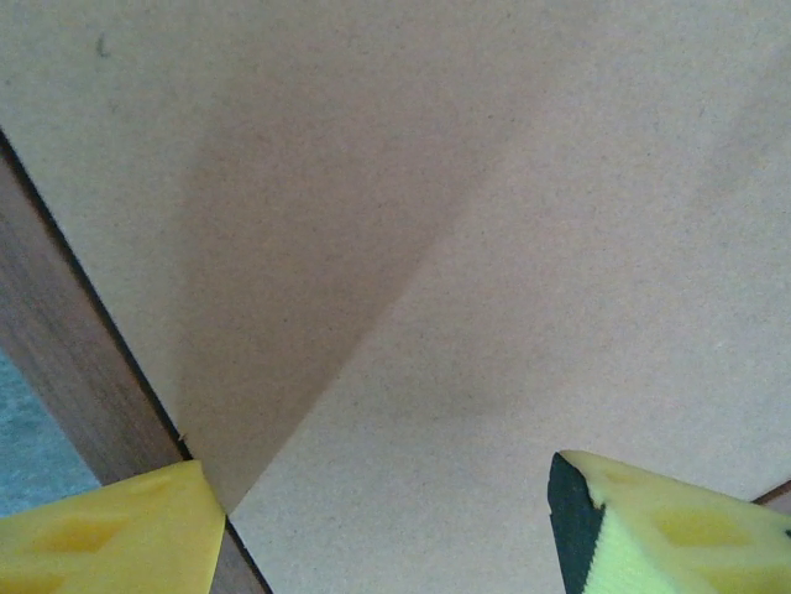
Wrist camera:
**To get the board at (470, 248) straight ahead of the gripper, up or down in its camera view? Answer in JSON.**
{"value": "up"}

**Suppose you drive the end effector forward by 1 centimeter. Would you still come up short of the board at (470, 248)? Answer in JSON.**
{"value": true}

**How far am I from the moulding at (74, 396), measured at the fingertips, in centimetres? Answer in JSON.**
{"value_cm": 5.9}

